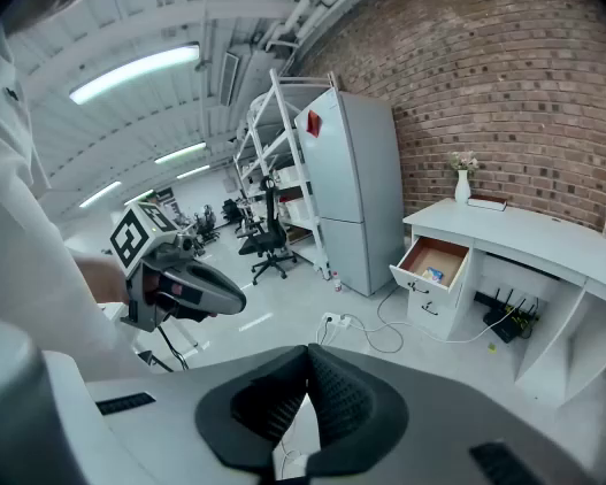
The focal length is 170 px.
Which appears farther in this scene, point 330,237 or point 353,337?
point 330,237

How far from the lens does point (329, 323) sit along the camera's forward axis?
1353 mm

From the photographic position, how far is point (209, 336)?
151.4cm

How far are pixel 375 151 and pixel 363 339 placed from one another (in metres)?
1.39

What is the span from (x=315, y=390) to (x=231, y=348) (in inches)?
64.43

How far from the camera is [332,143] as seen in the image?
3.645ft

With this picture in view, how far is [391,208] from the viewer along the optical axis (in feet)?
4.46

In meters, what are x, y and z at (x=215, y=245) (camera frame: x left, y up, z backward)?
(2.395, -0.054, -4.494)

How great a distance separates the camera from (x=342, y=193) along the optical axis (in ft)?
4.13

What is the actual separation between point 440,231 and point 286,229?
2.20m

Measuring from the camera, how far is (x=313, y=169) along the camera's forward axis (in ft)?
4.67

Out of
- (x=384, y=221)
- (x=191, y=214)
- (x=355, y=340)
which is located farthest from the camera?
(x=191, y=214)

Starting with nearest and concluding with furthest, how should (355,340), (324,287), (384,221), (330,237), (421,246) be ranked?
(421,246)
(355,340)
(384,221)
(330,237)
(324,287)

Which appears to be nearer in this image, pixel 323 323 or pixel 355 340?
pixel 355 340

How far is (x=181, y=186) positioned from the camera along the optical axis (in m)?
4.80

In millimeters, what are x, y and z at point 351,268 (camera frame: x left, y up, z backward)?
(-438, -232, -1524)

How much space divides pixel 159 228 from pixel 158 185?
20.897ft

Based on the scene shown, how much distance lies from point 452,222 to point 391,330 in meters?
0.87

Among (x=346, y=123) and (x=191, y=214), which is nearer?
(x=346, y=123)

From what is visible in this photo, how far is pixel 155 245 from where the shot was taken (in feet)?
0.56

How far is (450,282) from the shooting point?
720 mm

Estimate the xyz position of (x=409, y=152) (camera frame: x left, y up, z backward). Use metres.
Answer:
(-0.885, 0.772, -1.244)

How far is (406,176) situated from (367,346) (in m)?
1.44
